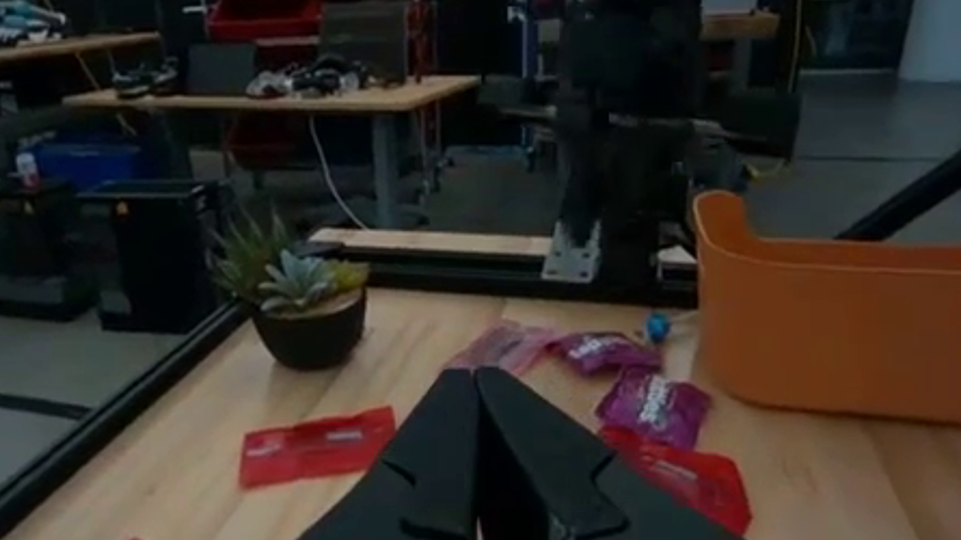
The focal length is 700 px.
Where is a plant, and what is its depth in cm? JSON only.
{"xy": [253, 245], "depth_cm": 58.3}
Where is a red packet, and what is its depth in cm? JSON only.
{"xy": [320, 448], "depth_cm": 49.1}
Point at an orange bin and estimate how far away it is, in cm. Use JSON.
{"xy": [916, 331], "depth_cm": 44.3}
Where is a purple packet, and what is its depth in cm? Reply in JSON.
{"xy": [651, 405], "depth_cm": 50.1}
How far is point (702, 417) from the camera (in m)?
0.497
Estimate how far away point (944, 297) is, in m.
0.429
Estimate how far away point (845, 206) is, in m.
3.179
